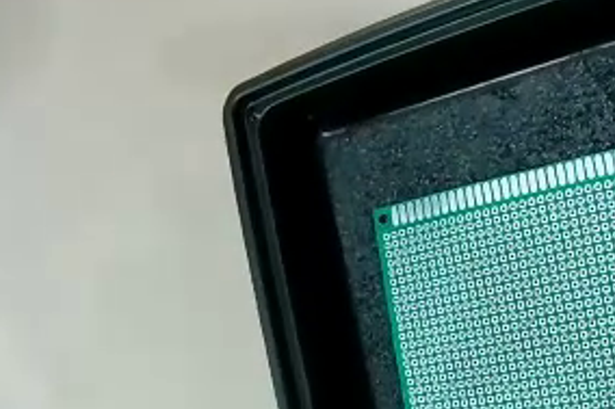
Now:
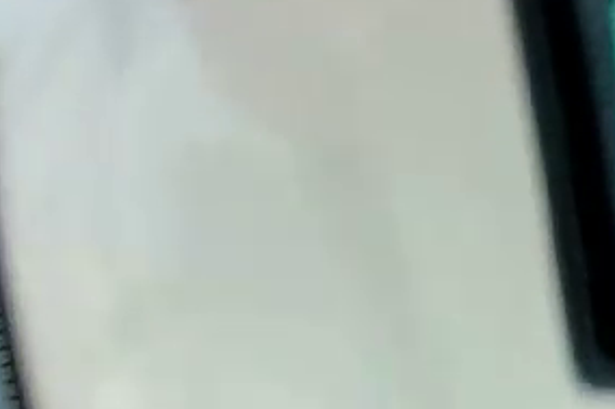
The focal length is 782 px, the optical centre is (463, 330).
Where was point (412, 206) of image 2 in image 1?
out of view
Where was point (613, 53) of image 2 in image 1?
[382, 296]
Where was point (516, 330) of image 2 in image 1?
out of view
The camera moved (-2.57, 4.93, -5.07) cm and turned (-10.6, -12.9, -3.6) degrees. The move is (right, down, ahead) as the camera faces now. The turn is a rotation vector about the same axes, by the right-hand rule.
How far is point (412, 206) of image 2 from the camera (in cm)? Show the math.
In image 1: out of view, so can't triangulate
Depth by eye: about 34.5 cm
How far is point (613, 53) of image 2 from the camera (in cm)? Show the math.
In image 1: (382, 296)
Lens distortion: too large to triangulate
Depth by eye: about 26.2 cm
